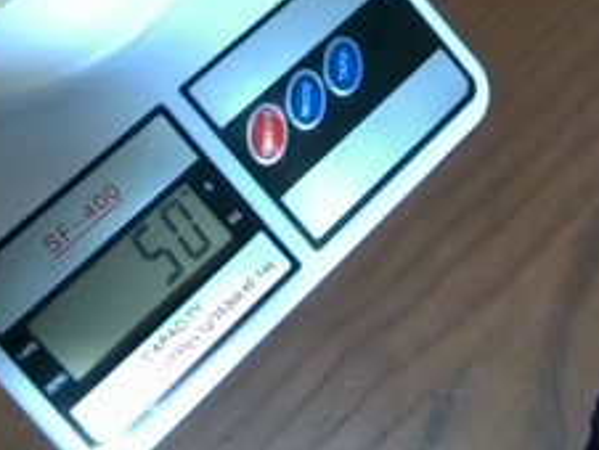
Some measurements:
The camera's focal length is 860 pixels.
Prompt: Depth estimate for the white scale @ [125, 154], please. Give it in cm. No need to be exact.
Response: 22 cm.

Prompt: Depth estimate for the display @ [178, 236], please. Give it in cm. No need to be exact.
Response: 22 cm.

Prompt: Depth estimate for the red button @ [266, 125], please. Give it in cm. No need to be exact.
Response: 23 cm.

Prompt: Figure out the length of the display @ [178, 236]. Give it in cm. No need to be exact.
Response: 5 cm.

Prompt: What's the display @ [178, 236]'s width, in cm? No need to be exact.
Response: 2 cm.

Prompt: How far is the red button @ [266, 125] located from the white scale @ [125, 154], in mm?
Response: 38 mm.

